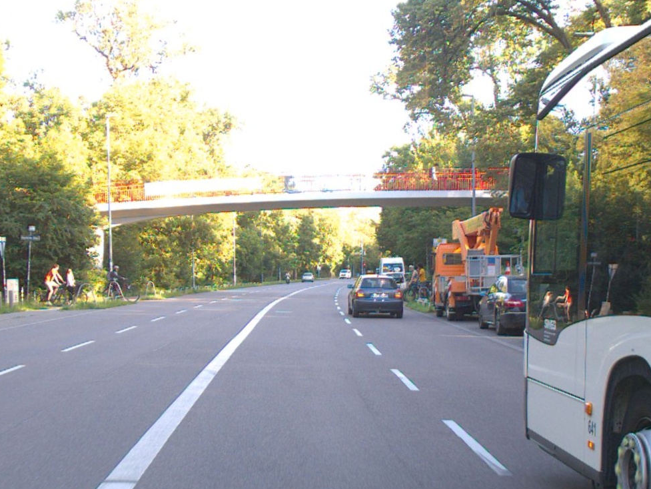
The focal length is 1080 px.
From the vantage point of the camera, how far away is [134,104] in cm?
7645

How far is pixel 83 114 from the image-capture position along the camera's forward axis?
7678 cm

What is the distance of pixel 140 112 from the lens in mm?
75378

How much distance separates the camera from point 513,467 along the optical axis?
28.2 feet

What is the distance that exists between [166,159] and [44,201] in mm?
22202

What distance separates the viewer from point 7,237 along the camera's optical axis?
2247 inches

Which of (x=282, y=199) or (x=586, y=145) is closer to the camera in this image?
(x=586, y=145)

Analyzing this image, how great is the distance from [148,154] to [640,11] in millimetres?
69028

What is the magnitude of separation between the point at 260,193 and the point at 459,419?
5360 cm

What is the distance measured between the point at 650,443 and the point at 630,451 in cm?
24

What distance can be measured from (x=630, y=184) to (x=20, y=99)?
73.9 metres

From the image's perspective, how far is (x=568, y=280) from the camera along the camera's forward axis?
23.9 feet

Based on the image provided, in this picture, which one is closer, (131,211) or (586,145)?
(586,145)

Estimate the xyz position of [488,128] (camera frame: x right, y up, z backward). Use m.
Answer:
(6.15, 4.19, -40.96)

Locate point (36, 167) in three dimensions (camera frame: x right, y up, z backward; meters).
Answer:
(-15.38, 3.88, -57.11)

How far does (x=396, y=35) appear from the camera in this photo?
137ft

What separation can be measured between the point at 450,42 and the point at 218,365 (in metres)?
30.0

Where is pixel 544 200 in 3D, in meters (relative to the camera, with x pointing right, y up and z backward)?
(1.56, 0.30, -7.72)

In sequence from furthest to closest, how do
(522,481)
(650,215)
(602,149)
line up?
(522,481)
(602,149)
(650,215)

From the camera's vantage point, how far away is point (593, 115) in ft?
22.5

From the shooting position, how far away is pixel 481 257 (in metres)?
33.2

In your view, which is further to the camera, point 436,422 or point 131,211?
point 131,211

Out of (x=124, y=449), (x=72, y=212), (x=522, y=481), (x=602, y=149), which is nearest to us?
(x=602, y=149)
